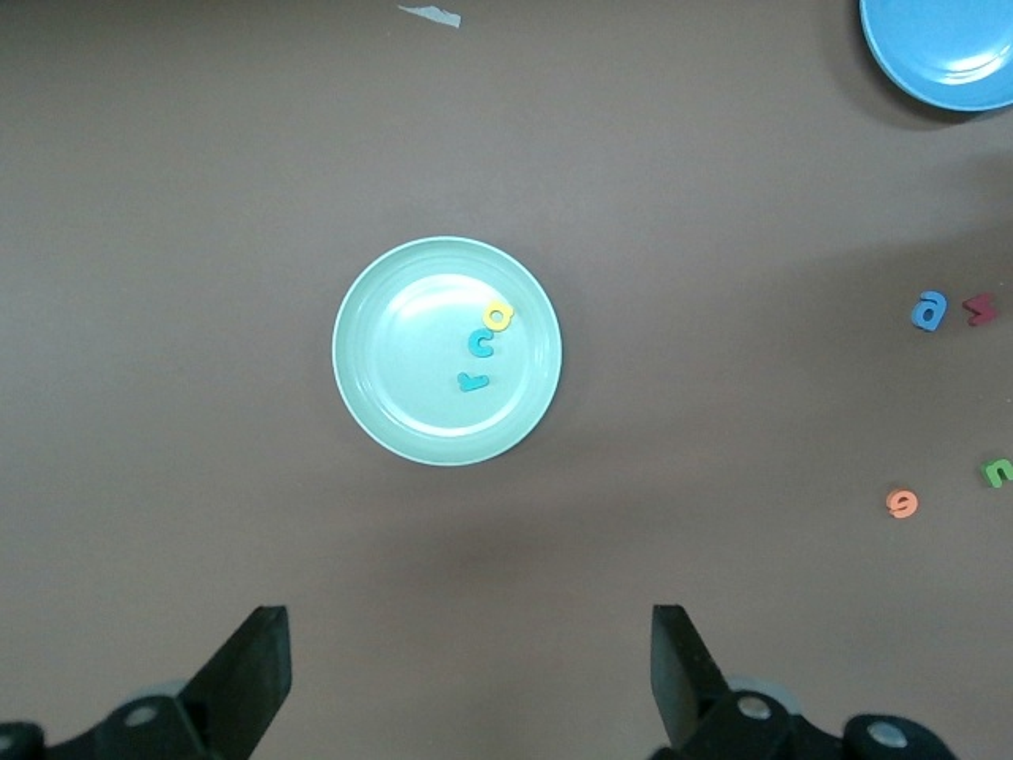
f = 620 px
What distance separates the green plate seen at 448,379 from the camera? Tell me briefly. Along the camera's viewing axis, the green plate seen at 448,379 is 21.7in out.
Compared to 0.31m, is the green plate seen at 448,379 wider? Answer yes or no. No.
